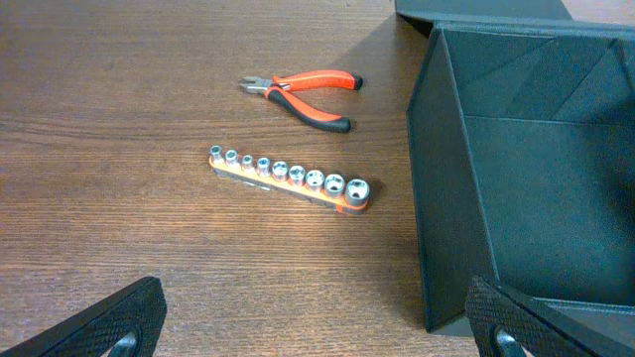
What is the remaining forward travel for the fingers to reach the orange-and-black handle at <329, 122> (cm)? -> 18.6 centimetres
How far across, left or right, is the orange-and-black handle at <329, 122> from the jaws (cm)? -> 1.0 centimetres right
